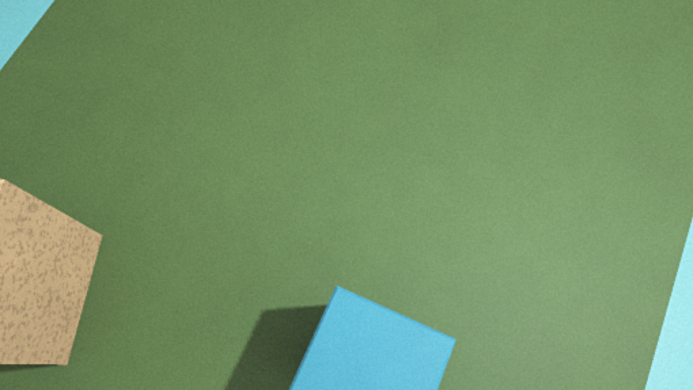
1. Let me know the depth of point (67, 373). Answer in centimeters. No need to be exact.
About 23 cm
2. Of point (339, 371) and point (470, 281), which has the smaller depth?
Point (339, 371)
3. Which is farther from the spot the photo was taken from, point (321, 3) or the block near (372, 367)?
Point (321, 3)
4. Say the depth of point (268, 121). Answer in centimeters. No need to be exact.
About 28 cm
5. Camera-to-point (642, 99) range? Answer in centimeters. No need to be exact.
About 29 cm
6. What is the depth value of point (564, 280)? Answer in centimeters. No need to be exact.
About 25 cm
